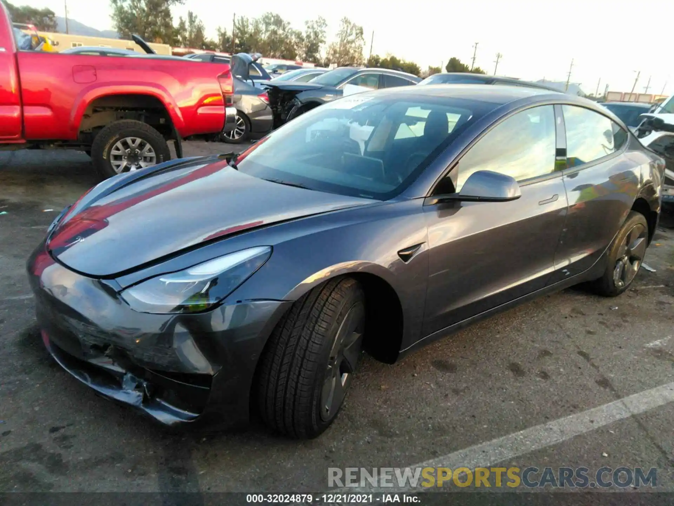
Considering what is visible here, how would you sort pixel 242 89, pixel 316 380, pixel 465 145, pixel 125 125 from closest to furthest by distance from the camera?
pixel 316 380, pixel 465 145, pixel 125 125, pixel 242 89

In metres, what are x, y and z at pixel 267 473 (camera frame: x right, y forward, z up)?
(-0.28, 2.10, -0.88)

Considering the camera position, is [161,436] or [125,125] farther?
[125,125]

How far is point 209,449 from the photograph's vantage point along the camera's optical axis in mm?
2201

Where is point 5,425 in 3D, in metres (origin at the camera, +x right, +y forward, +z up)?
(-1.39, 2.21, -0.72)

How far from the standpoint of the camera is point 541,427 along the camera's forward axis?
2.55m

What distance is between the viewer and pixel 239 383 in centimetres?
201

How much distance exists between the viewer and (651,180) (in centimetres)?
400

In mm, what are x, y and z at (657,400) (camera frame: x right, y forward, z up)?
(1740, 2857, -800)

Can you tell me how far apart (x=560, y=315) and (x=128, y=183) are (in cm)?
303

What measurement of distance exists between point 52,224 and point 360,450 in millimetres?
1932

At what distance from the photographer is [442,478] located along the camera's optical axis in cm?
217

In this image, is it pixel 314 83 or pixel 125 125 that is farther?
pixel 314 83

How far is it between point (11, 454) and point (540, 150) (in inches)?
121

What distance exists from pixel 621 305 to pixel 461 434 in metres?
2.36

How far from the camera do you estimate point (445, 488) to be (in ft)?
6.96

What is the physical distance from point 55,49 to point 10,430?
569 cm

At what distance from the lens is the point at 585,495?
7.04 ft

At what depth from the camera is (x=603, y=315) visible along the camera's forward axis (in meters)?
3.87

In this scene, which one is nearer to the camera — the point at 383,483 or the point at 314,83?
the point at 383,483

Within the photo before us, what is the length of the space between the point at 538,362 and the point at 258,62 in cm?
2055

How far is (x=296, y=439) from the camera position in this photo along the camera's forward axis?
2.26 m

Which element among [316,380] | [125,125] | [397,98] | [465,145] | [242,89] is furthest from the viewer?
[242,89]
